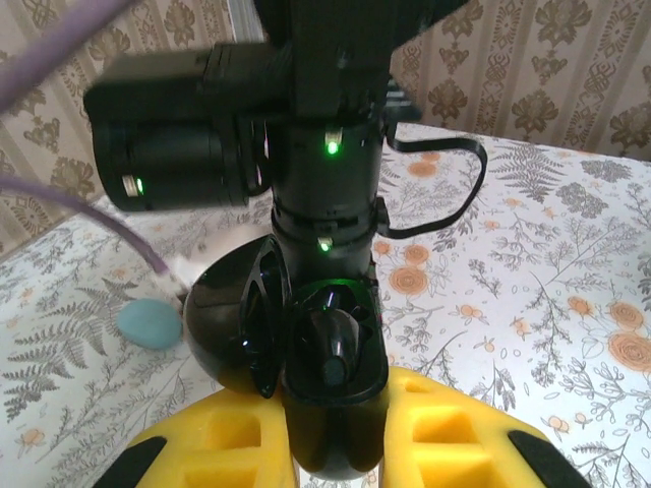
The distance between the lens and point (452, 63) is sixty-five centimetres.
The image puts point (69, 134) at a depth of fifty-four centimetres.
From where the picture was taken, point (216, 88) is about sixteen centimetres away.
